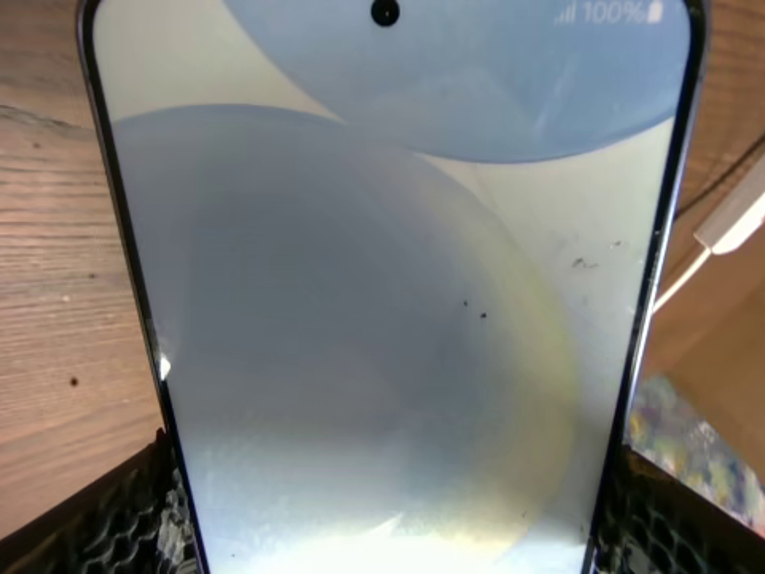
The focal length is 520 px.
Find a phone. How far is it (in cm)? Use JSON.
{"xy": [394, 161], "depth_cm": 6.7}
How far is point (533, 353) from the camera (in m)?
0.078
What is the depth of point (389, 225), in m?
0.070
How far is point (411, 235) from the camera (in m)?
0.071
